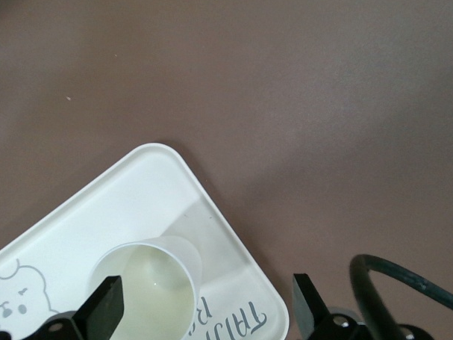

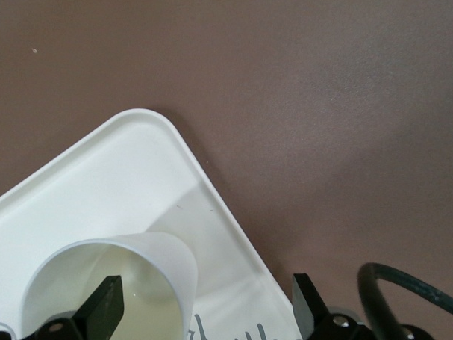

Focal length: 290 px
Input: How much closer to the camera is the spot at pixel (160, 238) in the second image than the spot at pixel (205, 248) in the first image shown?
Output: 8.0 cm
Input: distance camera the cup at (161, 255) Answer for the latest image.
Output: 16.0 cm
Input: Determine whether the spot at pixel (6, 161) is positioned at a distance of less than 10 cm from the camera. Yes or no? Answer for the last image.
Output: no
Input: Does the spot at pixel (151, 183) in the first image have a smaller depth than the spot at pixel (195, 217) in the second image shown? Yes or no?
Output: no
